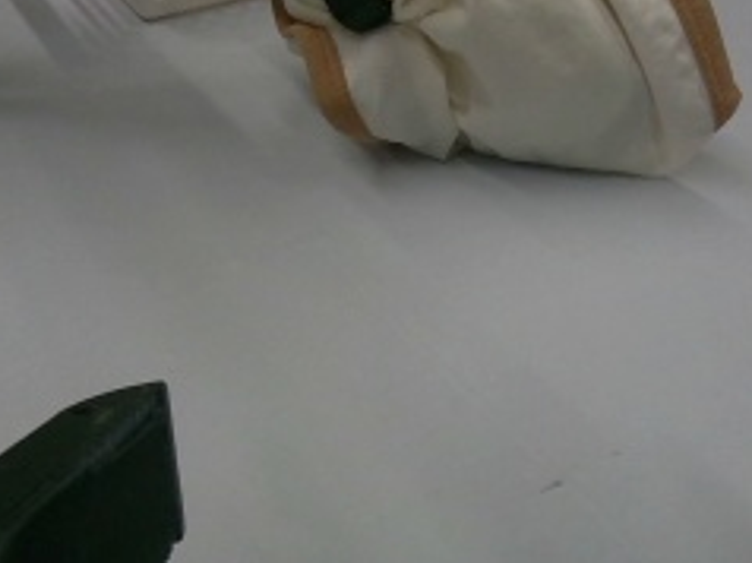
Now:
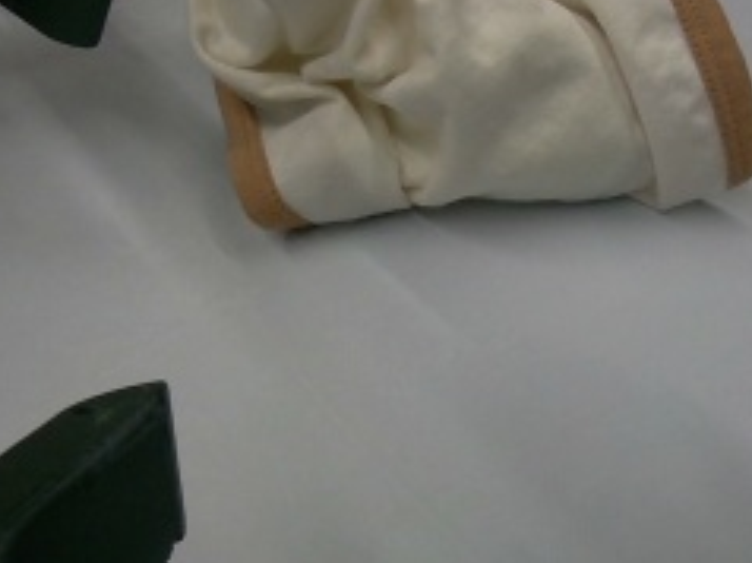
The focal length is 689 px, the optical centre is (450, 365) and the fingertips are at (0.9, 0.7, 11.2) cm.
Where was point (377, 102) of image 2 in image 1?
[425, 33]
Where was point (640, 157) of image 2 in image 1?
[641, 89]
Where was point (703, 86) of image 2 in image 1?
[681, 29]
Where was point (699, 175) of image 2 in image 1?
[689, 105]
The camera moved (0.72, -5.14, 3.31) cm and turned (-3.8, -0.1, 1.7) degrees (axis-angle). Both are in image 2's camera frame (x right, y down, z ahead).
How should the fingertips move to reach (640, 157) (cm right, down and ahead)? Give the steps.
Match in image 1: (641, 89)
Lens distortion: small
With the camera's turn undone = (641, 89) rotated by (3.8, 0.1, -1.7) degrees = (639, 28)
Parallax in y = 28 - 157 = -129 px
Pixels from centre = 28 - 365 = -337 px
Depth = (focal length · move down - pixels from centre · move ahead) / parallax = (689 · (-5.14) - (-337) · 3.31) / (-129) = (-3541.46 - (-1115.47)) / (-129) = -2425.99 / (-129) = 18.8 cm
Right of the camera = (x - centre x) · depth / focal length = (640 - 450) · 18.8 / 689 = 5.2 cm
Down from the camera = (y - centre y) · depth / focal length = (157 - 365) · 18.8 / 689 = -5.7 cm
Offset = (right, down, depth) - fingertips = (5.2, -5.7, 18.8) - (0.9, 0.7, 11.2) = (4.3, -6.4, 7.6) cm
Would the fingertips close on that exact spot? no
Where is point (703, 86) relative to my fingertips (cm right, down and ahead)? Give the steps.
Match in image 1: (681, 29)
Lens distortion: small
With the camera's turn undone = (681, 29) rotated by (3.8, 0.1, -1.7) degrees = (680, -37)
Parallax in y = -37 - 86 = -123 px
Pixels from centre = -37 - 365 = -402 px
Depth = (focal length · move down - pixels from centre · move ahead) / parallax = (689 · (-5.14) - (-402) · 3.31) / (-123) = (-3541.46 - (-1330.62)) / (-123) = -2210.84 / (-123) = 18.0 cm
Right of the camera = (x - centre x) · depth / focal length = (703 - 450) · 18.0 / 689 = 6.6 cm
Down from the camera = (y - centre y) · depth / focal length = (86 - 365) · 18.0 / 689 = -7.3 cm
Offset = (right, down, depth) - fingertips = (6.6, -7.3, 18.0) - (0.9, 0.7, 11.2) = (5.7, -8.0, 6.8) cm
Would the fingertips close on that exact spot? no
